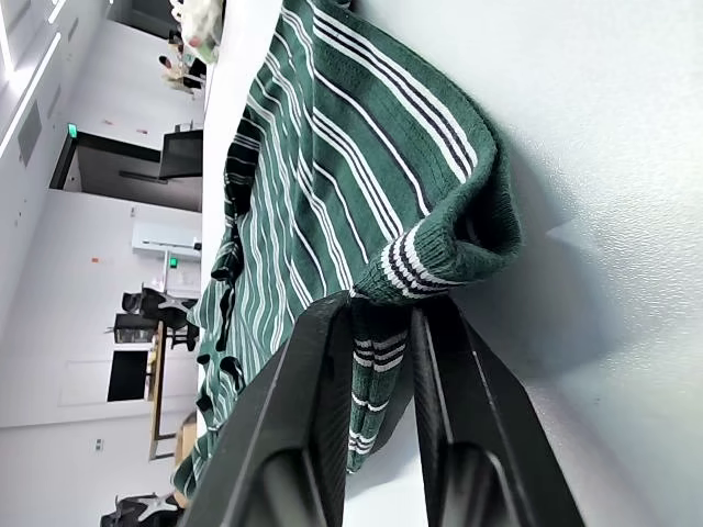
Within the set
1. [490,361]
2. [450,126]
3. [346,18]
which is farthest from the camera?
[346,18]

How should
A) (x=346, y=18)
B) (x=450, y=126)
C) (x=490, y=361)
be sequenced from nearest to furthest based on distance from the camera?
(x=490, y=361) < (x=450, y=126) < (x=346, y=18)

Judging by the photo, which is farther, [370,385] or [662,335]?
[370,385]

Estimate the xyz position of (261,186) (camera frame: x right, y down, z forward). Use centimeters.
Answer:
(-9.2, -8.6, 29.8)

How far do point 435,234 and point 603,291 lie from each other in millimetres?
39

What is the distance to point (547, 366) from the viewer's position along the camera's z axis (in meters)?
0.080

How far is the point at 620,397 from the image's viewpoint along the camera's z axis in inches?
2.72

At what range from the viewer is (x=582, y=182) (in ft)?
0.242

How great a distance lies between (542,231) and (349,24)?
0.423 ft

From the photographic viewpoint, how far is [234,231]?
13.92 inches

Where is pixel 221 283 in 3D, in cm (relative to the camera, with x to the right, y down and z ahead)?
(-16.9, 0.2, 39.4)

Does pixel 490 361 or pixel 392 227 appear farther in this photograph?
pixel 392 227

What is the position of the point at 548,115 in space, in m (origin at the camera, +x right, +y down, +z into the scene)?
(0.044, -0.040, 0.080)

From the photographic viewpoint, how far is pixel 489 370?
61mm

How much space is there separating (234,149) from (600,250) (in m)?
0.324

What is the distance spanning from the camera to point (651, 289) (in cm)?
6.5

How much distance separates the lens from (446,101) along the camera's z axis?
0.102 meters

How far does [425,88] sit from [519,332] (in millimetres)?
84

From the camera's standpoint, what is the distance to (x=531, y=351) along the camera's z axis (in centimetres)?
8.3

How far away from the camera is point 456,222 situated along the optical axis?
73 millimetres

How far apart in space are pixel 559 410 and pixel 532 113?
0.073 meters

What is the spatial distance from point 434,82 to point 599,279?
0.261 ft

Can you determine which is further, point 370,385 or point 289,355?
point 370,385
